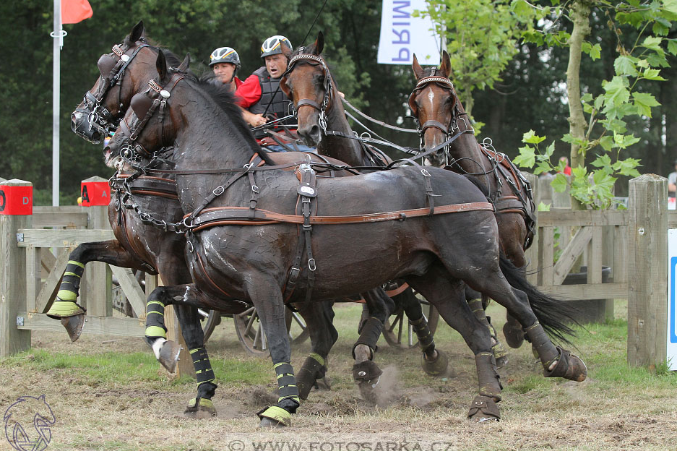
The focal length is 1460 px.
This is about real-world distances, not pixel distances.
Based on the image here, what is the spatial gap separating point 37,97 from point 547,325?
114 feet

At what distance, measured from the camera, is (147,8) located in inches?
1642

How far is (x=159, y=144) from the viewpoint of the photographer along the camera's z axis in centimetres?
1034

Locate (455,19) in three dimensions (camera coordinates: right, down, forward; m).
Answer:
(2.14, -3.75, 26.62)

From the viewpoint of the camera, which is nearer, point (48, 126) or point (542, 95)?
point (48, 126)

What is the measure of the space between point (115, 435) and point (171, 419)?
43.7 inches

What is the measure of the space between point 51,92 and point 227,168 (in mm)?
34571

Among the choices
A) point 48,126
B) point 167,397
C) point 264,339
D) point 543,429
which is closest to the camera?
point 543,429

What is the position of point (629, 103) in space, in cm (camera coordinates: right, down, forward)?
(351, -147, 1756)

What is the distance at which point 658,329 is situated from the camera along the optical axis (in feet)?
41.9

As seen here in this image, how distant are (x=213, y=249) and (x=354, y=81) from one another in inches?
1572

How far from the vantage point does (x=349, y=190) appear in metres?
9.71

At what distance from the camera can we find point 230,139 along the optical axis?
10127 mm

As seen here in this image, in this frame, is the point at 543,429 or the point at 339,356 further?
the point at 339,356

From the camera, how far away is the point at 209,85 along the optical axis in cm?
1040

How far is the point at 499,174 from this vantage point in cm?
1287

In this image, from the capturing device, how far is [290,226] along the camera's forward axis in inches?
373

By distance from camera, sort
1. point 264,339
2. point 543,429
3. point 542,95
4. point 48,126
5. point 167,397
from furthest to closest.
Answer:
point 542,95 > point 48,126 > point 264,339 > point 167,397 > point 543,429

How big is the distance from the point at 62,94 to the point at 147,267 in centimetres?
3133

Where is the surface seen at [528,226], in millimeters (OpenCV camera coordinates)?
(1763, 10, 13527)

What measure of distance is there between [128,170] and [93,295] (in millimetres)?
3165

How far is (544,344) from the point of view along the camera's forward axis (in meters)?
10.4
